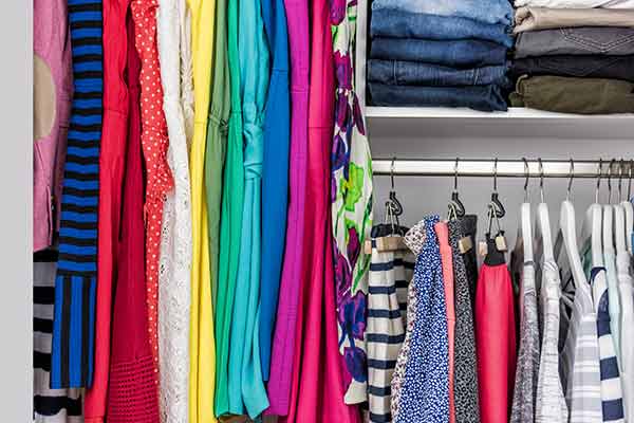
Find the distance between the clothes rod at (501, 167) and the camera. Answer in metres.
2.327

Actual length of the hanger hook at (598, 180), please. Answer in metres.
0.094

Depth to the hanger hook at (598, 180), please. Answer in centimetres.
231.7

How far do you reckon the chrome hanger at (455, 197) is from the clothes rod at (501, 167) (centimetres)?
11.7

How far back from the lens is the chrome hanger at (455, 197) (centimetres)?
231.5

